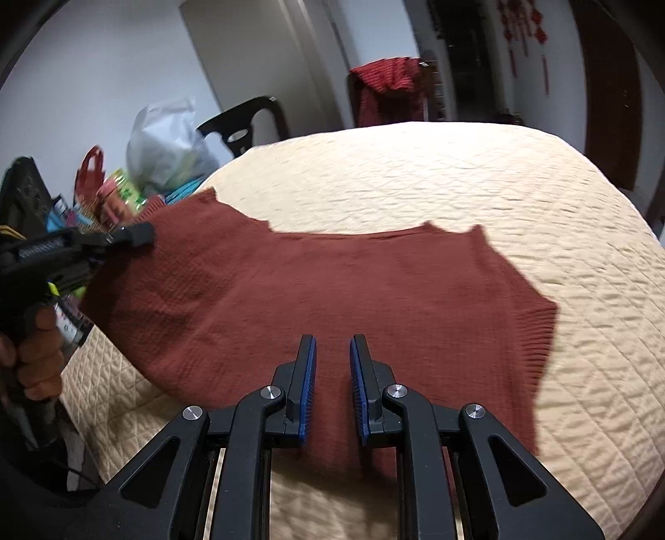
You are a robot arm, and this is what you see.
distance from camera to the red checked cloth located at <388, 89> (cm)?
76.1

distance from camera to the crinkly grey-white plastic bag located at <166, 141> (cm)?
65.0

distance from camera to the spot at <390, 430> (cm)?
6.5

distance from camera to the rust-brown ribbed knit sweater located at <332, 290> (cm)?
18.9

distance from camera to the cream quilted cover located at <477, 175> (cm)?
27.9

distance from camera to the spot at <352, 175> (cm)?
36.2

